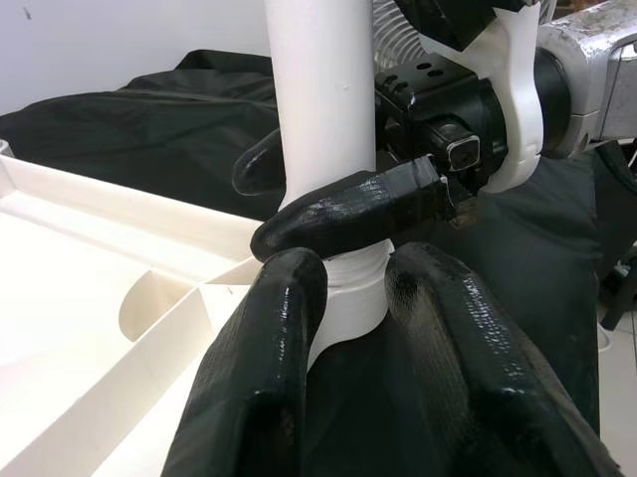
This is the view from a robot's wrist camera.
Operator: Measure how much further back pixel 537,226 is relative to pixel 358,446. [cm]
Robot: 11.7 centimetres, approximately.
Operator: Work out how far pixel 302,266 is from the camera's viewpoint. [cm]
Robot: Estimated at 8.7 centimetres.
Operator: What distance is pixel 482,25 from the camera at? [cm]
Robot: It's about 13.1 centimetres away.
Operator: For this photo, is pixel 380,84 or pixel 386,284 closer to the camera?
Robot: Pixel 386,284, it seems.
